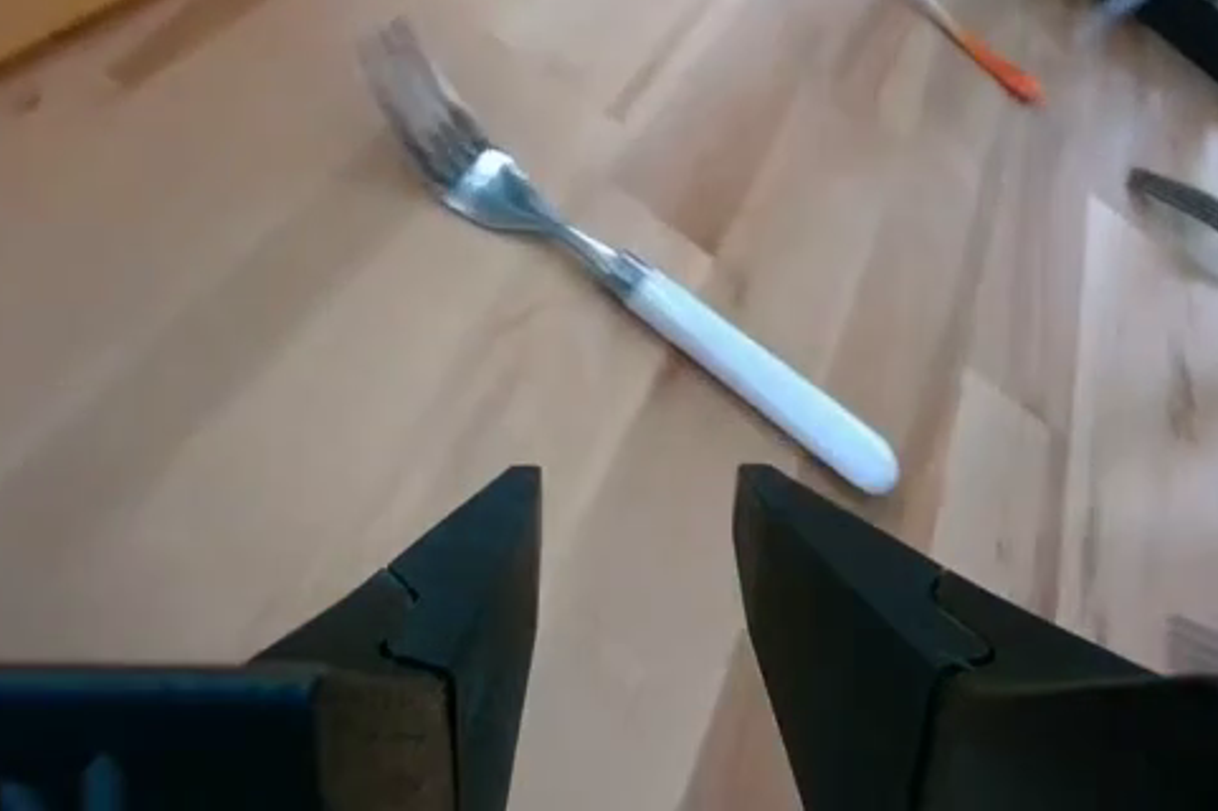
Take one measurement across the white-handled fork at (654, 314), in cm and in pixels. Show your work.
Real size ≈ 16.9 cm
Edges: (363, 59), (851, 486)
Size in pixels = √((851 − 363)² + (486 − 59)²) = 648 px
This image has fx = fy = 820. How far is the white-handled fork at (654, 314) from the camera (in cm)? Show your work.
Distance from the camera = focal length × real size / size in pixels = 820 × 16.9 / 648 = 21.4 cm
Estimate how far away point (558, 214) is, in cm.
21.5
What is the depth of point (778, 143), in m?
0.271
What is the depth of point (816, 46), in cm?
30.9
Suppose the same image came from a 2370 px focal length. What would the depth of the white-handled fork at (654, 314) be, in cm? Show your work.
Distance from the camera = focal length × real size / size in pixels = 2370 × 16.9 / 648 = 61.8 cm
